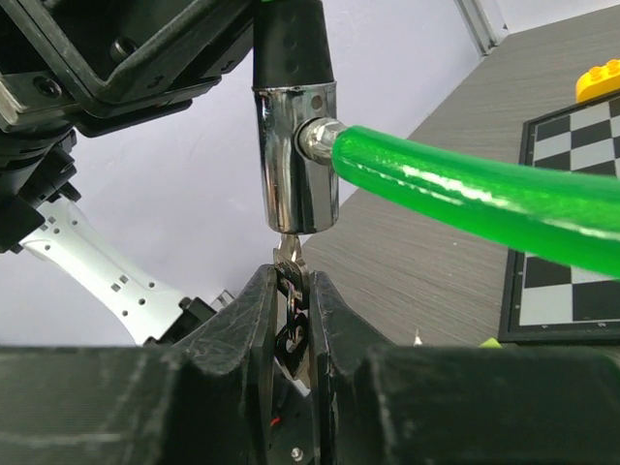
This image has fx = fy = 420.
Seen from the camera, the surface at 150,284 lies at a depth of 0.394 m.
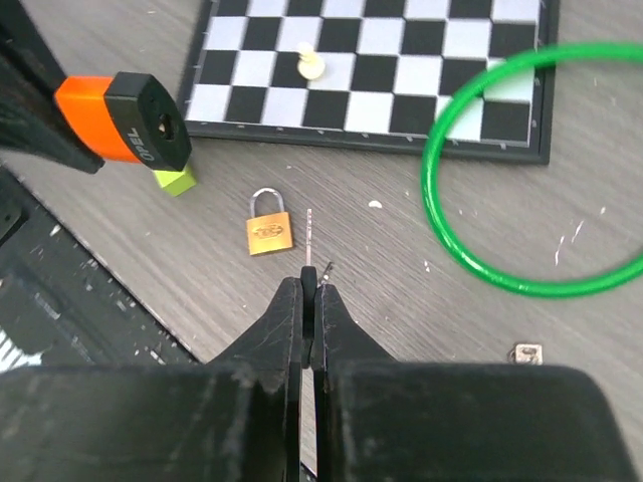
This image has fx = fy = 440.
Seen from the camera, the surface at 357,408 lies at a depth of 0.034 m.
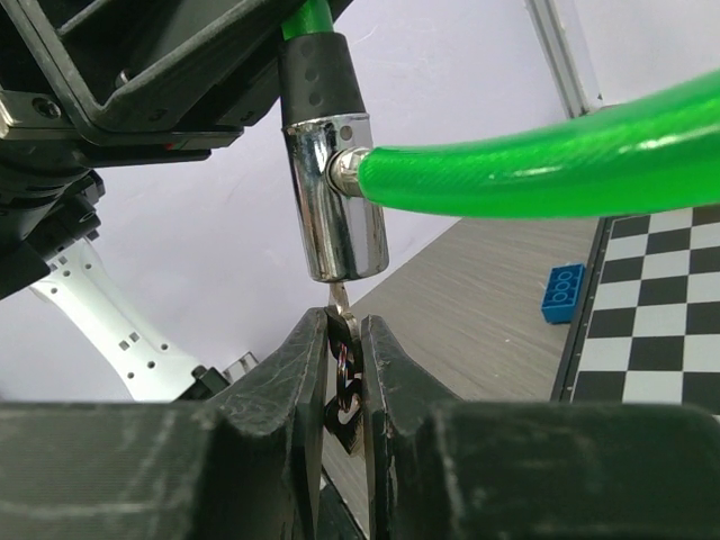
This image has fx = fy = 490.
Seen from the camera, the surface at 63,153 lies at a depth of 0.151 m.
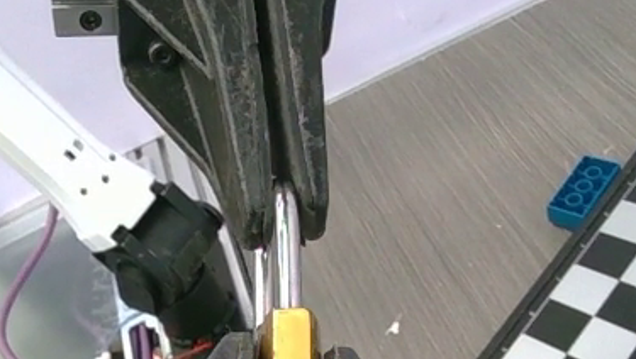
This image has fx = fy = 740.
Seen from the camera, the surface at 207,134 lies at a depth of 0.174 m.
